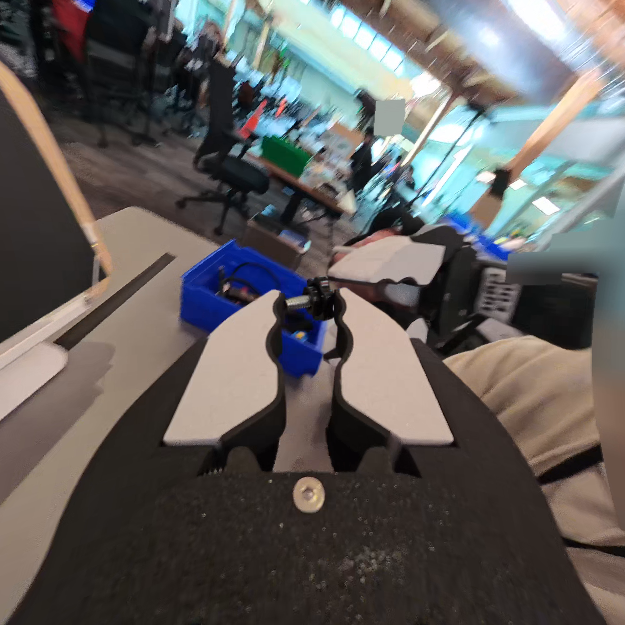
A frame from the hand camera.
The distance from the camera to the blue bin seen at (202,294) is 44 cm.
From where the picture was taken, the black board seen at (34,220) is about 25 cm away.
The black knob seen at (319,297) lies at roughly 13 cm from the camera.
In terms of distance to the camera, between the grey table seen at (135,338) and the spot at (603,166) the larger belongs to the spot at (603,166).
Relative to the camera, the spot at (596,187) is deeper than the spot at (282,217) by 186 cm.
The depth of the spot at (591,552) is 28 cm.
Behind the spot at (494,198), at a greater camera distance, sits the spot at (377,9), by 270 cm.
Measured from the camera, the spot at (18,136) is 24 cm away.
